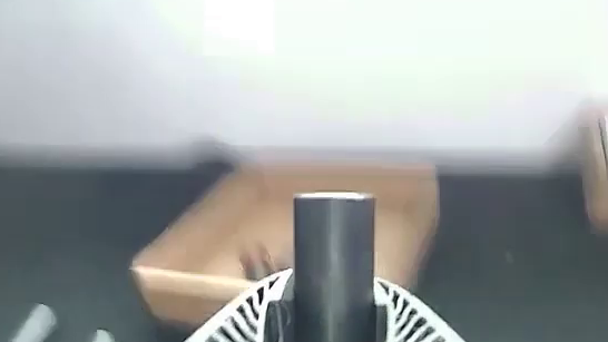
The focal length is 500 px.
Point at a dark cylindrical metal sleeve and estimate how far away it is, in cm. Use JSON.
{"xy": [333, 243], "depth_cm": 10.8}
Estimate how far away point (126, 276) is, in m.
0.379
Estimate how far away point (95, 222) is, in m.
0.457
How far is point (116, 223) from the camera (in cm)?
45.0
